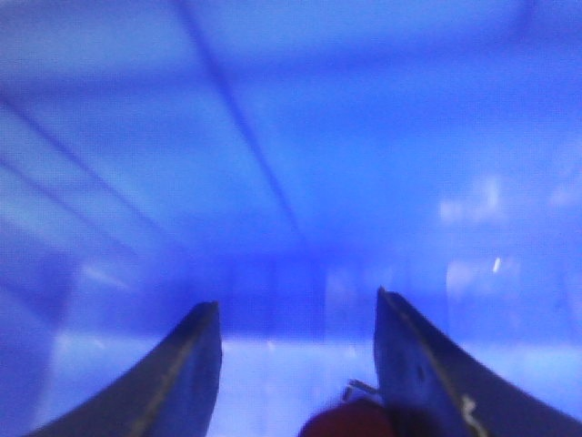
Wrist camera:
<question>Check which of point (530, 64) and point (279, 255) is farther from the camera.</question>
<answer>Point (279, 255).</answer>
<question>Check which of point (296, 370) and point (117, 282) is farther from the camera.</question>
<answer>Point (117, 282).</answer>
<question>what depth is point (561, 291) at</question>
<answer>20.3 centimeters.</answer>
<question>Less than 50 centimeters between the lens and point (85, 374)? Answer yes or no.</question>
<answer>Yes.</answer>
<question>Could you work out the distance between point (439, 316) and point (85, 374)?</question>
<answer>18.1 centimeters.</answer>
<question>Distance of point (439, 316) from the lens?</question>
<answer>21.0 centimeters.</answer>
